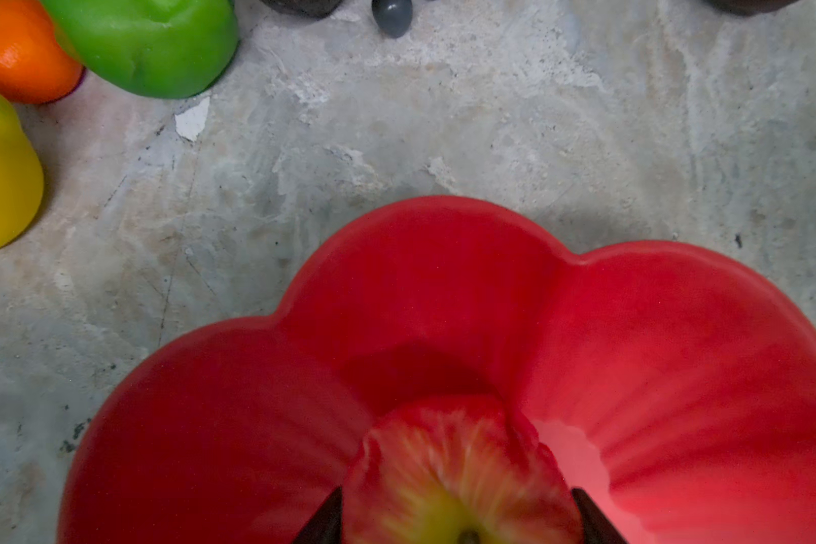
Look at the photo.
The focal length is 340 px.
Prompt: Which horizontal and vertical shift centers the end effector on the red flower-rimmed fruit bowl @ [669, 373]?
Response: 7.3cm to the right and 1.8cm up to line up with the red flower-rimmed fruit bowl.

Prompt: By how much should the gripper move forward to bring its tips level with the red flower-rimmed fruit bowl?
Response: Around 3.0cm forward.

